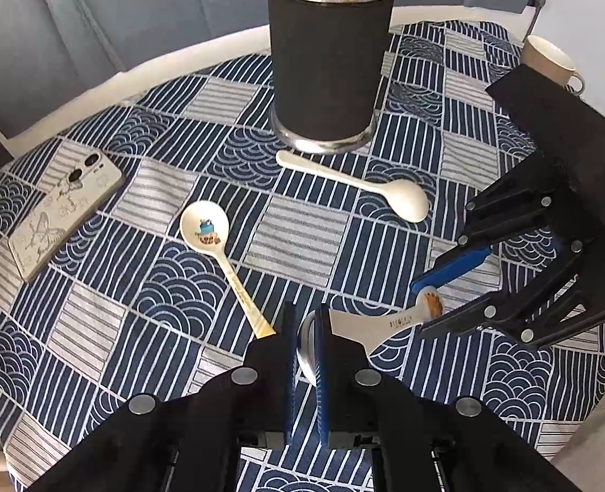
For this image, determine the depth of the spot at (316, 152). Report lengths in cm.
About 32.1 centimetres.
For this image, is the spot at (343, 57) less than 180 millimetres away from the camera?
no
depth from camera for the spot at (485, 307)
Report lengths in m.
Approximately 0.163 metres.
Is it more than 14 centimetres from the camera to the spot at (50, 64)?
yes
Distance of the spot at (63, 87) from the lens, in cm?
Approximately 35.5 centimetres.
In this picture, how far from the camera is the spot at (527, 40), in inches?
Estimated at 14.3 inches.
